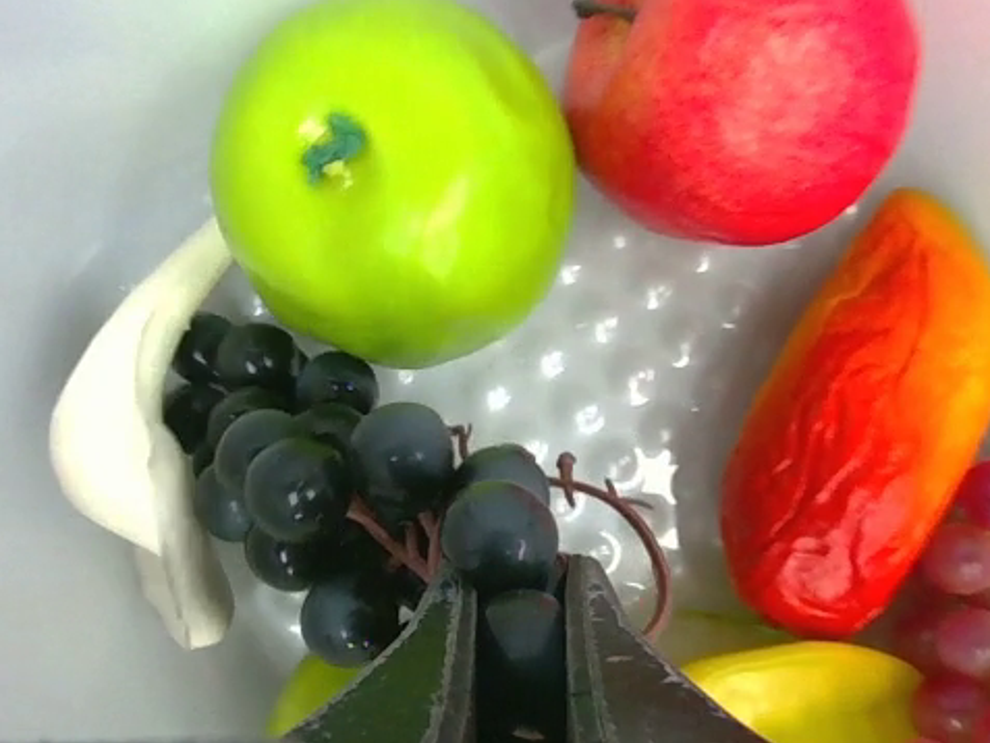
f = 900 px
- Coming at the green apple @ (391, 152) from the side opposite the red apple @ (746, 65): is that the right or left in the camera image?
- left
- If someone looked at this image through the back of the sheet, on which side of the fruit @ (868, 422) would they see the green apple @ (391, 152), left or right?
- right
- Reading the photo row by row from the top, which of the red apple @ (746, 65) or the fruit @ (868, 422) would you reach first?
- the red apple
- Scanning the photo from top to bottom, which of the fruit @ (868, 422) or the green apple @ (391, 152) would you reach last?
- the fruit
